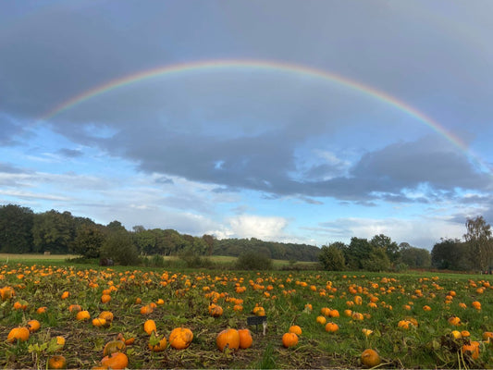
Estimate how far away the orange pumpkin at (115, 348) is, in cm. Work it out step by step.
Endpoints: (103, 350), (124, 343)
Physical size ~ 26.6 cm
Apparent size = sqrt((124 - 103)**2 + (350 - 343)**2) = 22 px
Focal length ~ 290 px
Distance = focal length * physical size / apparent size = 290 * 26.6 / 22 = 350.6 cm
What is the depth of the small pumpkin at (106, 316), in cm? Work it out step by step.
Endpoints: (100, 313), (113, 319)
Physical size ~ 25.2 cm
Apparent size = sqrt((113 - 100)**2 + (319 - 313)**2) = 14 px
Distance = focal length * physical size / apparent size = 290 * 25.2 / 14 = 522.0 cm
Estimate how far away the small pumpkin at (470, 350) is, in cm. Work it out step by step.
Endpoints: (473, 341), (473, 359)
Physical size ~ 20.3 cm
Apparent size = 359 - 341 = 18 px
Distance = focal length * physical size / apparent size = 290 * 20.3 / 18 = 327.1 cm
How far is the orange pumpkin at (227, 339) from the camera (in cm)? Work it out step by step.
Endpoints: (215, 339), (239, 339)
Physical size ~ 31.1 cm
Apparent size = 239 - 215 = 24 px
Distance = focal length * physical size / apparent size = 290 * 31.1 / 24 = 375.8 cm
